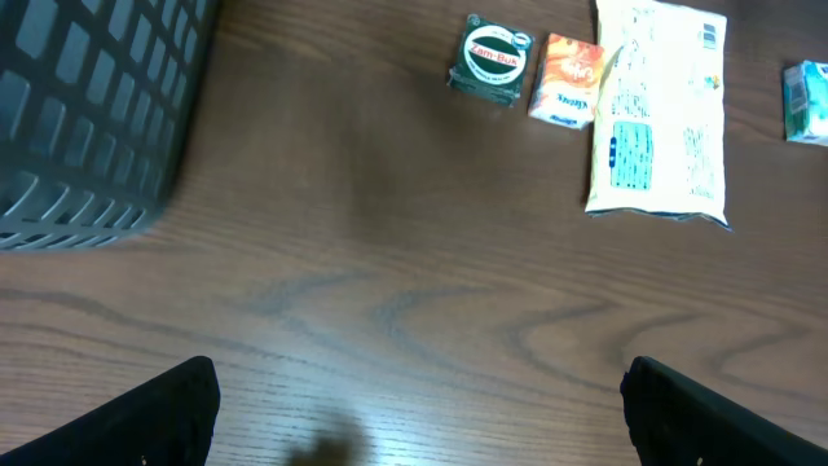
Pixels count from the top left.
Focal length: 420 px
> How far above or below the gripper's pointing line does the packet seen at (660, 111) sit in the in-hand camera? In mm, please. No need to be exact. Return JSON. Positive means down.
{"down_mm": -8}
> Along the gripper's forward direction, how far do the fingertips have left to the barcode seen at (708, 34)? In mm, please. No need to be exact. Return JSON.
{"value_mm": 349}
> I need to point straight at the barcode seen at (708, 34). How much left/right, how much up/down? In mm, please. No need to be exact. Return JSON. Positive means right and down.
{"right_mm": 264, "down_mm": -69}
> If I wanted my jaws lined up with the packet seen at (660, 111), how far would I slide sideways? In mm, please. No need to be exact. Return JSON. Positive means right.
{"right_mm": 212}
> Please report the distance between the lens and the packet seen at (660, 111). In mm, please. No need to be exact. Return JSON.
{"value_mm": 364}
